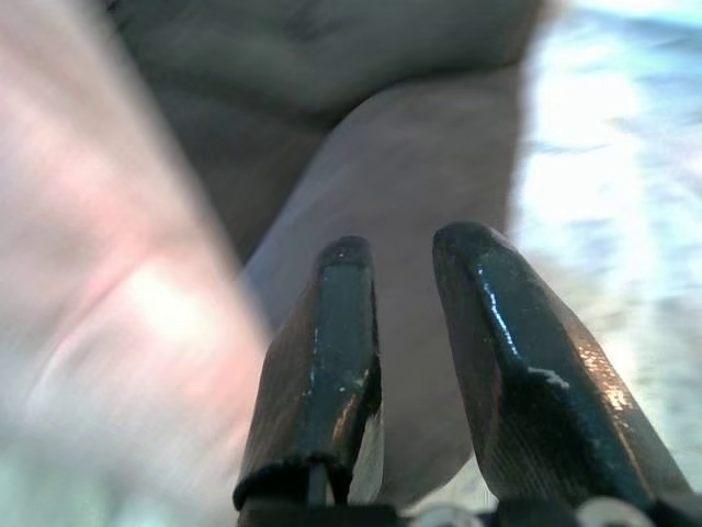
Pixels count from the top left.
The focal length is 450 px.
What's the distance to pixel (489, 473) from the camera position (cm)?
7.0 centimetres
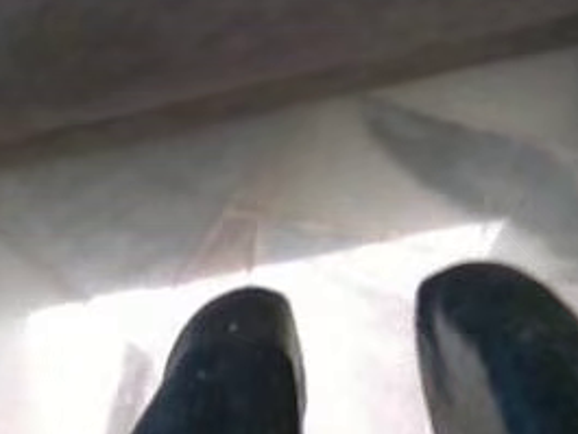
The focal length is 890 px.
What's the distance to pixel (328, 269) from the camera position (cm)?
70.0 centimetres
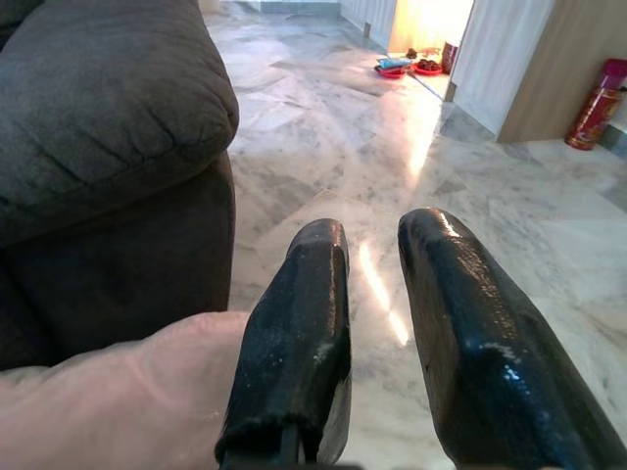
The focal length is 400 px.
What's the distance to pixel (81, 80) from the camera position (cm)?
30.7 centimetres
